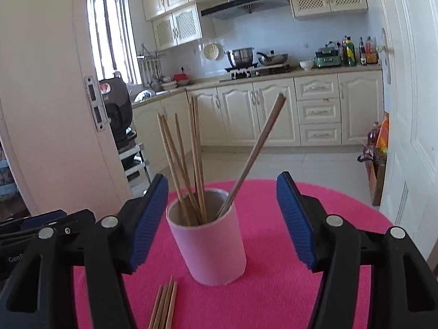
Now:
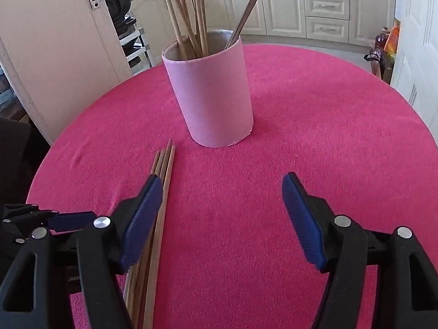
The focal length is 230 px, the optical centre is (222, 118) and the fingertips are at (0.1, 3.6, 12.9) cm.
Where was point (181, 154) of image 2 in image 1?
[183, 289]
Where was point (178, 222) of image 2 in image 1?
out of view
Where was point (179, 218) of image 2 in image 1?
out of view
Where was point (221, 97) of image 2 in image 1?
[216, 253]
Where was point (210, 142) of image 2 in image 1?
[208, 281]
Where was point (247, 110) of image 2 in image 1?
[239, 257]
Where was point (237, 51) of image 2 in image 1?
[231, 215]
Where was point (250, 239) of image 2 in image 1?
out of view
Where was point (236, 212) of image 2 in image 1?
out of view
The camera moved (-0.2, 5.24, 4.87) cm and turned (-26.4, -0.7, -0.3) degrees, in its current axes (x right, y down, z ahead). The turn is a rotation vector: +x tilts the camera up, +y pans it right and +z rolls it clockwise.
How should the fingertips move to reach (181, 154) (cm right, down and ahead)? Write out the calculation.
Match in image 1: (183, 289)
Lens distortion: too large to triangulate
Estimated depth ≈ 25.3 cm
Right of the camera = (x - centre x) × depth / focal length = (181 - 222) × 25.3 / 230 = -4.5 cm
Down from the camera = (y - centre y) × depth / focal length = (154 - 118) × 25.3 / 230 = 4.0 cm
From the fingertips = (right, down, depth) - fingertips = (-4.5, 4.0, 25.3) - (0.1, 3.6, 12.9) = (-4.6, 0.4, 12.4) cm
Between the fingers? no
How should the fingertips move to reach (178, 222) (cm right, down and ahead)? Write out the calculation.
Match in image 1: out of view, so can't triangulate
Estimated depth ≈ 18.7 cm
Right of the camera ≈ -3.9 cm
Down from the camera ≈ 9.3 cm
From the fingertips = (right, down, depth) - fingertips = (-3.9, 9.3, 18.7) - (0.1, 3.6, 12.9) = (-4.0, 5.7, 5.8) cm
Between the fingers? no
